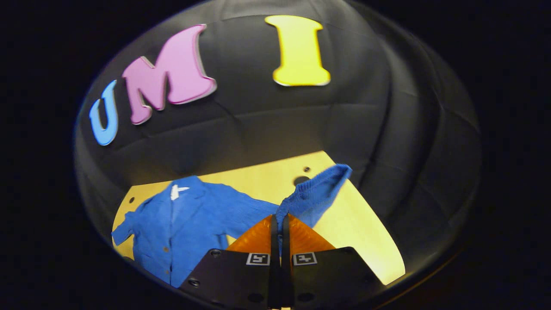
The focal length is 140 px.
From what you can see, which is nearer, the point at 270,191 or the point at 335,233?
the point at 335,233

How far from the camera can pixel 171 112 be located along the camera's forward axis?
304mm

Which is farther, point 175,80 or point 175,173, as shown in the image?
point 175,173

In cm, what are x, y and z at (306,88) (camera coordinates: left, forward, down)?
(-8.7, 35.0, -23.6)

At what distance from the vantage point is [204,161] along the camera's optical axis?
458mm

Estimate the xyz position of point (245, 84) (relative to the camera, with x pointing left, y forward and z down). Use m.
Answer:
(0.084, 0.313, -0.227)

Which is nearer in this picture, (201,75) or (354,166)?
(201,75)

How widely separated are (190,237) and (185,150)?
1.069 ft

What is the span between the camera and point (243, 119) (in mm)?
386

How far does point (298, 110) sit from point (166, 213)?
570 mm

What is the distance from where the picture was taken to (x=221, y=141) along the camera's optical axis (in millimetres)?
419

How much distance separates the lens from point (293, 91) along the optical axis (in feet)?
1.161

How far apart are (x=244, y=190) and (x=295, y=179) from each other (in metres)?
0.160

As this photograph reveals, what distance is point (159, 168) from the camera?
0.426 meters

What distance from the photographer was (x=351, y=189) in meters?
0.345

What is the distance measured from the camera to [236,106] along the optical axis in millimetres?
353

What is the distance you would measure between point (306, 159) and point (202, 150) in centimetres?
37.8

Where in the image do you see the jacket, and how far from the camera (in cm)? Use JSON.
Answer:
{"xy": [185, 224], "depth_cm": 27.6}
